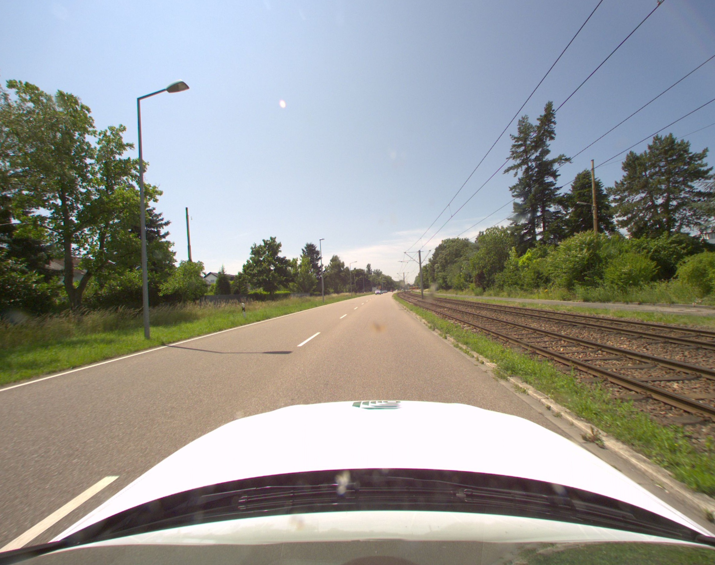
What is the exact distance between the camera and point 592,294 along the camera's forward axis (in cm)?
2139

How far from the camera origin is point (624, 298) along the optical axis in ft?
61.0

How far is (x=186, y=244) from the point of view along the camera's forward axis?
98.9 ft

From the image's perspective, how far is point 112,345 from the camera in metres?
8.95

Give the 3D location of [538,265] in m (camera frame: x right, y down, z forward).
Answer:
(19.89, -1.80, 31.40)

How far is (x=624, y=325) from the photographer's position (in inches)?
390

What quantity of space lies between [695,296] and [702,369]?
17.0 meters

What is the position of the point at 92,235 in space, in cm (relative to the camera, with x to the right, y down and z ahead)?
(-1545, -270, 1820)

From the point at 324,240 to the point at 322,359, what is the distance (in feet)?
115

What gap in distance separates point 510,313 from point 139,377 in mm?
16064

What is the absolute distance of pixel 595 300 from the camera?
21.4 meters

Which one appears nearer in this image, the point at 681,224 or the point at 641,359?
the point at 641,359

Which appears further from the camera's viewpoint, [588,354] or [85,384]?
[588,354]

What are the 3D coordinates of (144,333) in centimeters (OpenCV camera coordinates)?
(-793, 187, 1148)

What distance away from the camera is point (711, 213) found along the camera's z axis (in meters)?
25.4

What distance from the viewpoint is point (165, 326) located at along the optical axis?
539 inches

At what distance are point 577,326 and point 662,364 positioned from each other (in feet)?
17.8

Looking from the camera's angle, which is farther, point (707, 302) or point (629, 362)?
point (707, 302)

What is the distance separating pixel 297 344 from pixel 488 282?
4562 centimetres

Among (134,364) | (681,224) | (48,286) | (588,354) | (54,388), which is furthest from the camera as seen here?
(681,224)

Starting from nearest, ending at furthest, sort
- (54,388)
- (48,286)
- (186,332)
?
(54,388) → (186,332) → (48,286)

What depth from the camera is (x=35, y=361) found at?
7.07 meters

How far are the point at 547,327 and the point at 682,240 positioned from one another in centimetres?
3060
